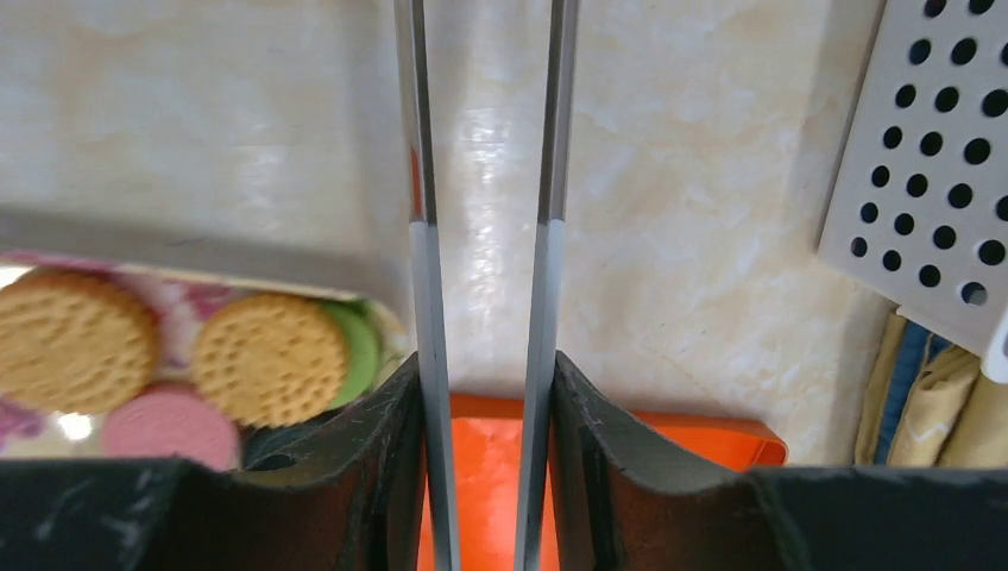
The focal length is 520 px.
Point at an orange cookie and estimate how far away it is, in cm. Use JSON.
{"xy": [271, 359], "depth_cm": 17.0}
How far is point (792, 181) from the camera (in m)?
0.220
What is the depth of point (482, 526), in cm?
25.8
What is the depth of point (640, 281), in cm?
22.2
